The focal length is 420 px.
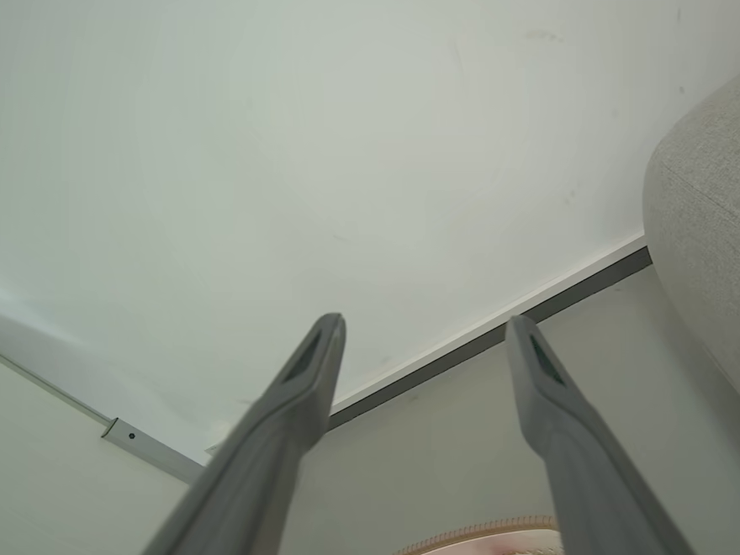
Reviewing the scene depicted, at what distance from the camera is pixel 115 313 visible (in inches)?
35.01

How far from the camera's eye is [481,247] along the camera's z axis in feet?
2.295

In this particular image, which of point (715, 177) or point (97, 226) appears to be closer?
point (715, 177)

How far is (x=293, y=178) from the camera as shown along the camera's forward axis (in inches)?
26.86

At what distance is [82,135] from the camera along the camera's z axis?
69.7 cm

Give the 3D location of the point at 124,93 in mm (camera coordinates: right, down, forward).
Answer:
(-355, -267, 653)

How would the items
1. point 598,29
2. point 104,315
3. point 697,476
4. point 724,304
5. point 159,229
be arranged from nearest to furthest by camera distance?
point 724,304, point 697,476, point 598,29, point 159,229, point 104,315

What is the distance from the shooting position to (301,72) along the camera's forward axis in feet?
1.960

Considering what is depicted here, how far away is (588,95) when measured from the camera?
548 millimetres

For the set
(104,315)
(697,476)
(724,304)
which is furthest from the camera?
(104,315)

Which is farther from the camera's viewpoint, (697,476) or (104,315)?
(104,315)

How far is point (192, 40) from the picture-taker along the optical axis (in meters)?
0.599

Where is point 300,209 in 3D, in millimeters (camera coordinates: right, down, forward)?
(-113, -112, 710)

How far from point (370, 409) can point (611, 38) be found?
2.741ft

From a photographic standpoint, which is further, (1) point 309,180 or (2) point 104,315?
(2) point 104,315

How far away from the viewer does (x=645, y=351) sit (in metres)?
0.566

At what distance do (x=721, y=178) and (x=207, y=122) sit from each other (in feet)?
2.126

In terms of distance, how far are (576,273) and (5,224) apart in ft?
3.370

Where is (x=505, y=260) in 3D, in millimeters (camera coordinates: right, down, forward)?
(239, -32, 708)

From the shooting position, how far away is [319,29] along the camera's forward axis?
0.565 metres

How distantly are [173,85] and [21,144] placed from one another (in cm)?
29.3

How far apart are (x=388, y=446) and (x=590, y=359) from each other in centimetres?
43.9

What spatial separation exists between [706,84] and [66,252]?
1.093 meters
